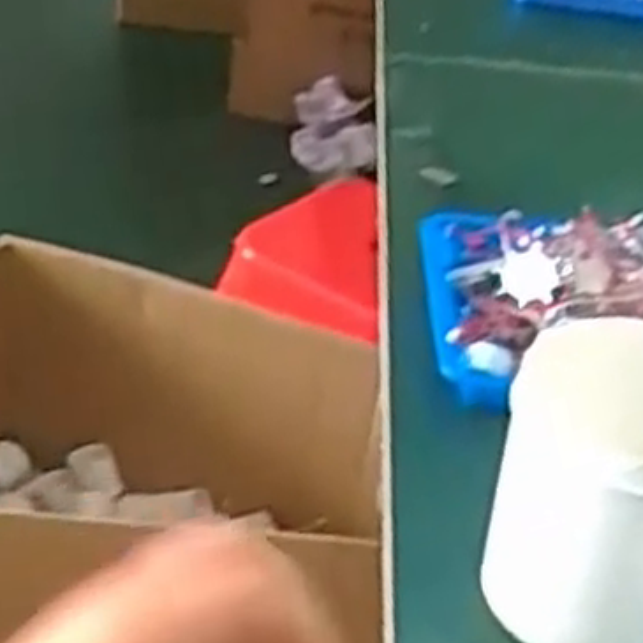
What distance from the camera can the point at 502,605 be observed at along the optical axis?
25.37 inches

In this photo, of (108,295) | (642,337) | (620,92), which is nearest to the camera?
(642,337)

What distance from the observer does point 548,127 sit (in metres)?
1.28

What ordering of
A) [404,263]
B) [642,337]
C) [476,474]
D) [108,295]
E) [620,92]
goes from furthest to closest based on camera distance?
[108,295] > [620,92] > [404,263] > [476,474] > [642,337]

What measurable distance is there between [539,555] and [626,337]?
11.1 cm

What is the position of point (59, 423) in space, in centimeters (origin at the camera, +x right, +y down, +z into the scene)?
(-31.0, 12.1, 154.1)

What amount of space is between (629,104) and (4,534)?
2.376 ft

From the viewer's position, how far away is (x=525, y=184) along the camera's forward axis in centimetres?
127.5

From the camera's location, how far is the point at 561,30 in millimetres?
1455

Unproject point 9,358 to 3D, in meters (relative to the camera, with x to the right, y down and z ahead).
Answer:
(-0.358, 0.043, 1.501)

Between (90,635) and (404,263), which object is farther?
(404,263)

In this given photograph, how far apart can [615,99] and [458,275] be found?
1.487 feet

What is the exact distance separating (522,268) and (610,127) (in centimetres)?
43.5

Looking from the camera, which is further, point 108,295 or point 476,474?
point 108,295

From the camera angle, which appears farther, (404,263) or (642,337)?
(404,263)

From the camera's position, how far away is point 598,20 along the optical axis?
1450 millimetres

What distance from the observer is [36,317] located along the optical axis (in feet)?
4.82

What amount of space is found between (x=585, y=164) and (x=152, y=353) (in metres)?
0.52

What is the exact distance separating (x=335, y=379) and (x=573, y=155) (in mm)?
360

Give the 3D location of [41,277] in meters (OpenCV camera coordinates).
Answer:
(-0.307, -0.048, 1.436)

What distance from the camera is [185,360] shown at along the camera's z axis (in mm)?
1471

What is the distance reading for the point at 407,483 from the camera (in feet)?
2.44

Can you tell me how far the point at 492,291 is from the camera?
2.885ft
